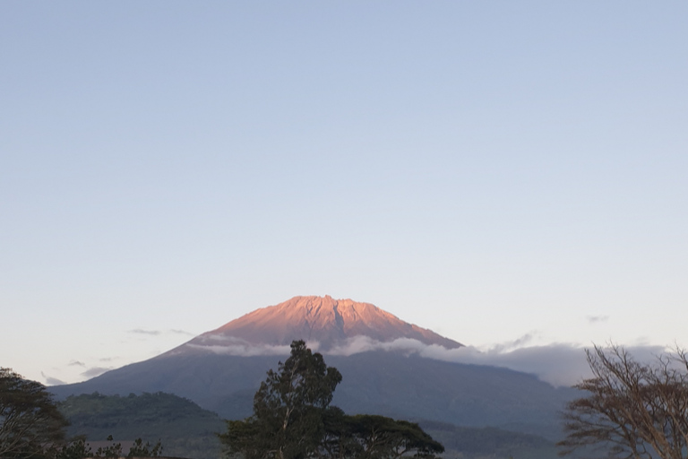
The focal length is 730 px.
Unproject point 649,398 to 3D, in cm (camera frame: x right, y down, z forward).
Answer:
(1674, 924, 4016)

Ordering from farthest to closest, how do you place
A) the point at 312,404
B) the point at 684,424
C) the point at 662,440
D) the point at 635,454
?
1. the point at 312,404
2. the point at 635,454
3. the point at 684,424
4. the point at 662,440

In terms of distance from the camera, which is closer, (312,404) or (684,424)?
(684,424)

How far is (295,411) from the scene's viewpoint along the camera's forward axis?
48.9 meters

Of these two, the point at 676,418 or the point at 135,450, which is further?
the point at 135,450

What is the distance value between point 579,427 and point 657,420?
966 cm

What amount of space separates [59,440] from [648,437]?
50.9 meters

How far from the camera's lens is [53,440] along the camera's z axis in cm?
5962

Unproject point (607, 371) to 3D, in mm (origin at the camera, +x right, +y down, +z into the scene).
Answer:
(10928, 5881, 30391)

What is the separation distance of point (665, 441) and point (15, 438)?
3335cm

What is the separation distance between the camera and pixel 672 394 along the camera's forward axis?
31.7 metres

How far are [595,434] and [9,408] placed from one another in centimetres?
4584

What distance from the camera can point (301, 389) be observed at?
48781mm

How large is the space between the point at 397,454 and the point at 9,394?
3024 centimetres

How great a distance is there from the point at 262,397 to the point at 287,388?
1.75m

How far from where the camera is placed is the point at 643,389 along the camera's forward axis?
4241 centimetres

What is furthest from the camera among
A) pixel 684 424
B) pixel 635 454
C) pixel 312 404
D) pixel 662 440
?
pixel 312 404

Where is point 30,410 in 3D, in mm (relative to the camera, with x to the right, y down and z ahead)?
(-24874, 14300, 58125)

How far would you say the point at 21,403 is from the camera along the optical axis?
5747 cm

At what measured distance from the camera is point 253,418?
54656 mm

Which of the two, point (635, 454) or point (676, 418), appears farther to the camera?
point (635, 454)

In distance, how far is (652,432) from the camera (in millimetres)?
25484

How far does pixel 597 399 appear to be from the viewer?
47.0m
